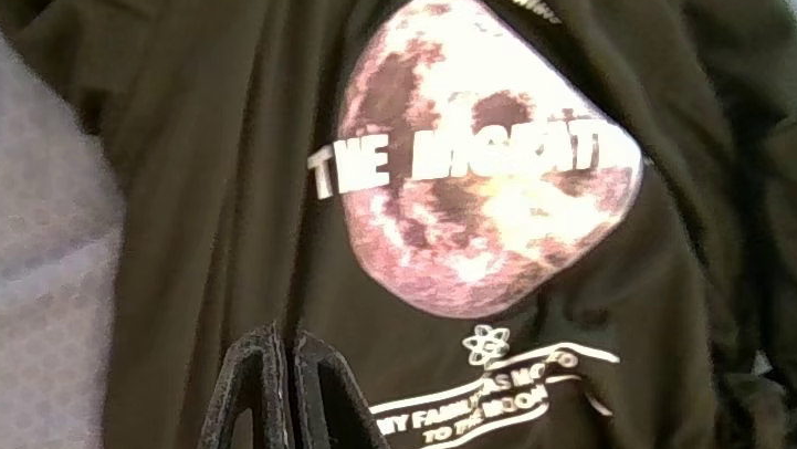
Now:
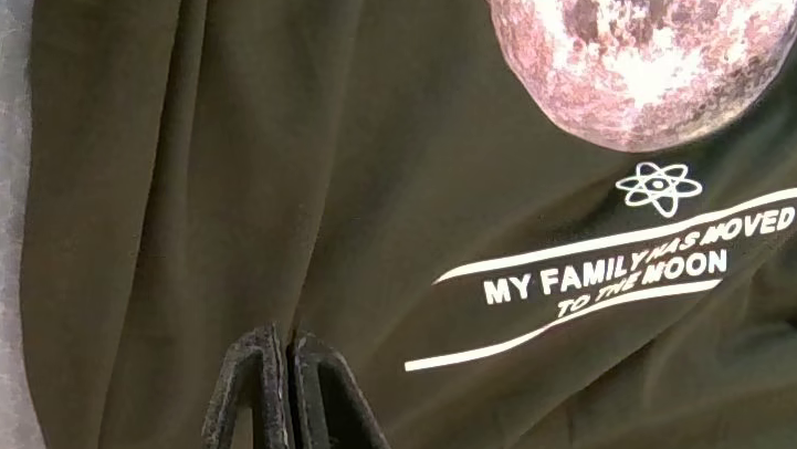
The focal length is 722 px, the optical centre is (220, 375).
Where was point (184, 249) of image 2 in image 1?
[211, 392]
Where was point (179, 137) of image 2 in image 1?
[210, 322]
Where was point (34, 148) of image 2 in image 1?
[118, 330]
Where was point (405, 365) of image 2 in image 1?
out of view
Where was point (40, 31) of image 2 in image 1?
[126, 262]
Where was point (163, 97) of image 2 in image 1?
[200, 299]
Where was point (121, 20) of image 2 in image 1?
[176, 256]
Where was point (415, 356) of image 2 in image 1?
out of view
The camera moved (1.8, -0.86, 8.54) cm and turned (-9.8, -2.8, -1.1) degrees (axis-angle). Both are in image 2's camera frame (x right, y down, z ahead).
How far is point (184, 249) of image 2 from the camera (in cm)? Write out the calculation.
Match in image 1: (211, 392)
Lens distortion: small
Without the rotation = (211, 392) rotated by (9.8, 2.8, 1.1) degrees = (247, 268)
Shift in x = 247 - 184 = 63 px
Pixels from centre = 247 - 220 = 27 px
Depth = (focal length × move right - pixels from centre × move ahead) / shift = (722 × 1.8 - 27 × 8.54) / 63 = (1299.6 - 230.58) / 63 = 1069.02 / 63 = 17.0 cm
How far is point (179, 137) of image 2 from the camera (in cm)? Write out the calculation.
Match in image 1: (210, 322)
Lens distortion: small
Without the rotation = (210, 322) rotated by (9.8, 2.8, 1.1) degrees = (248, 195)
Shift in x = 248 - 179 = 69 px
Pixels from centre = 248 - 220 = 28 px
Depth = (focal length × move right - pixels from centre × move ahead) / shift = (722 × 1.8 - 28 × 8.54) / 69 = (1299.6 - 239.12) / 69 = 1060.48 / 69 = 15.4 cm
